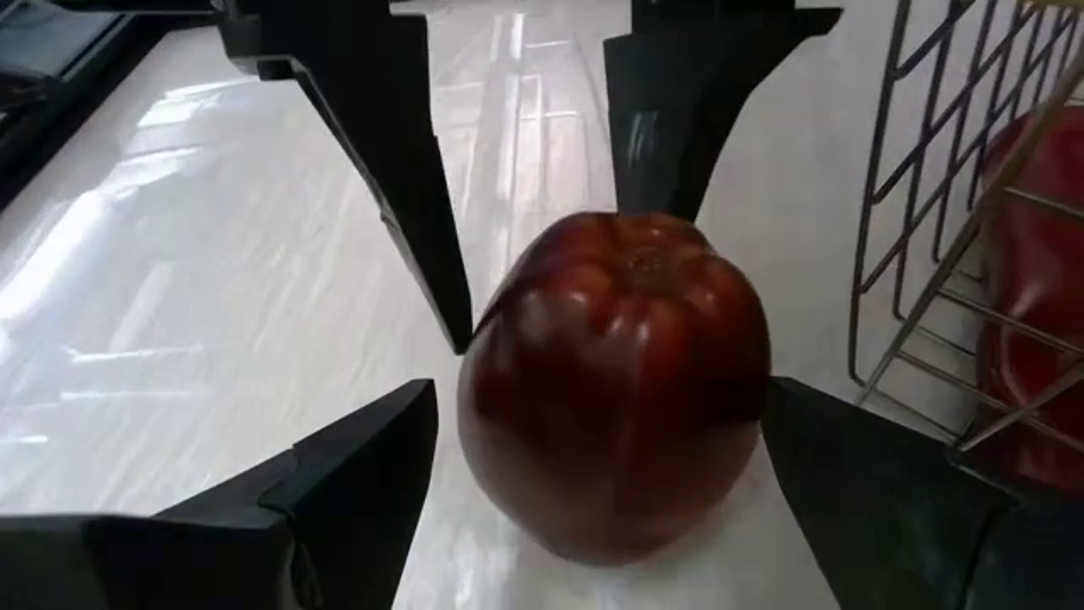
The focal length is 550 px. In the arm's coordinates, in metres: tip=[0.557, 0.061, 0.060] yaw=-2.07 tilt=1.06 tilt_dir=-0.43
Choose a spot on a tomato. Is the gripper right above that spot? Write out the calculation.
Tomato: pixel (619, 390)
Going straight down, the gripper lands at: (597, 405)
Offset right in the picture ≈ 0.004 m
Offset up in the picture ≈ -0.006 m (measured parallel to the ground, though from here the point appears above the landing spot)
Picture right, in the arm's axes = (cos(yaw), sin(yaw)) = (cos(-2.07), sin(-2.07)) = (-0.479, -0.878)
Picture up, in the arm's axes = (-sin(yaw), cos(yaw)) = (0.878, -0.479)
Move = offset right × picture right + offset up × picture up = 0.004 × (-0.479, -0.878) + (-0.006) × (0.878, -0.479) = (-0.007, -0.001) m
Goal = tip + move = (0.557, 0.061) + (-0.007, -0.001) = (0.550, 0.060) m
Length of the move = √((-0.007)² + (-0.001)²) = 0.007 m
Lined up (within 0.02 m)? 0.007 < 0.02, so yes
